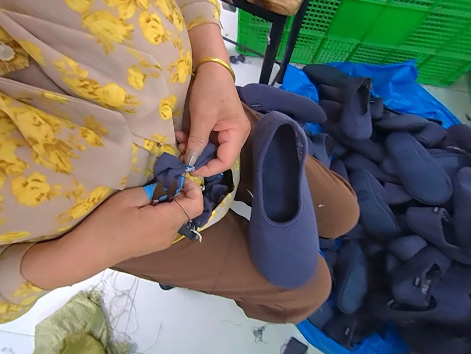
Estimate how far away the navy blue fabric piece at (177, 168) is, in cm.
23.4
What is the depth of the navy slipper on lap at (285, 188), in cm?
30.4
